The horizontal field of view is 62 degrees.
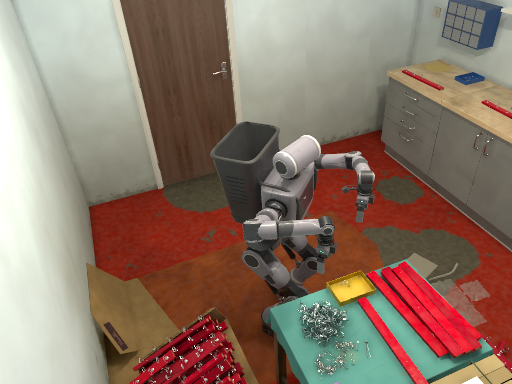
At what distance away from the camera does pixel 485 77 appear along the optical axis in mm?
3522

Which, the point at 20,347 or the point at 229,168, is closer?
the point at 20,347

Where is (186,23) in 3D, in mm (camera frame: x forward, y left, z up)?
(3319, 545, 1321)

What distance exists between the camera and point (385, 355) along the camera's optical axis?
1.75 metres

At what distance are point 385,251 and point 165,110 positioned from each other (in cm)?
214.9

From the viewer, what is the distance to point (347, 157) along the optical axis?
2.13 meters

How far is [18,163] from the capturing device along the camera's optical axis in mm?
1852

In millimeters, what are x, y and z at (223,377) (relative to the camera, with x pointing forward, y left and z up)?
(2016, 155, -883)

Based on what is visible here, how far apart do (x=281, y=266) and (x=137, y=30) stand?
2.13 meters

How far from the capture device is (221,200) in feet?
12.58

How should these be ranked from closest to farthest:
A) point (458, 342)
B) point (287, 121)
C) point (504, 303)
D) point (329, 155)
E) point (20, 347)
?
1. point (20, 347)
2. point (458, 342)
3. point (329, 155)
4. point (504, 303)
5. point (287, 121)

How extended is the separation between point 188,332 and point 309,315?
0.65 m

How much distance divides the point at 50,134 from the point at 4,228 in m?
1.66

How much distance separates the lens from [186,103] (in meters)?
3.68

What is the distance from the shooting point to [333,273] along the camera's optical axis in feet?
10.03

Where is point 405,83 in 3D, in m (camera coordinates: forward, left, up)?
(3.597, -1.270, 0.922)

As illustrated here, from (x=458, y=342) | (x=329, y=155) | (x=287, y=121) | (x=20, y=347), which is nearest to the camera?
(x=20, y=347)

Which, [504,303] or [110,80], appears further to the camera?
[110,80]

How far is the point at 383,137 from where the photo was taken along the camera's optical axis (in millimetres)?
4164

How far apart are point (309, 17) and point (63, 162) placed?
7.707 feet

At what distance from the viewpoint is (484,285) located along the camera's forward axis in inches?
113.99

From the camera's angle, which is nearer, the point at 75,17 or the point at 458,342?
the point at 458,342

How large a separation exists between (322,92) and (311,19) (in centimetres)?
71.8
